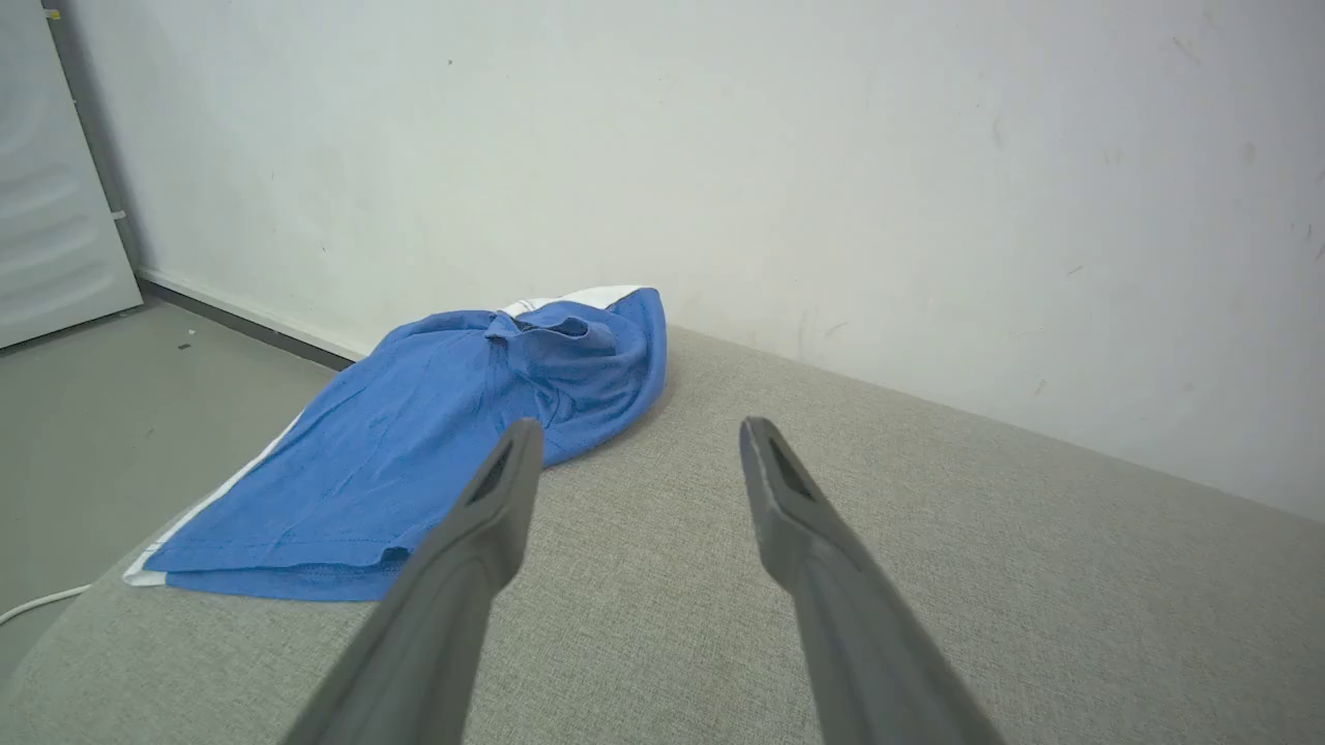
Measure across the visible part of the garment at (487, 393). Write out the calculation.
Physical size ~ 32.1 cm
Opposite edges: (203, 590), (641, 288)
Apparent size = sqrt((641 - 203)**2 + (590 - 288)**2) = 532 px
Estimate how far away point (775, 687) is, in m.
0.213
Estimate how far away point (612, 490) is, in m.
0.298
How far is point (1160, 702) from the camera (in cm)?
21.6
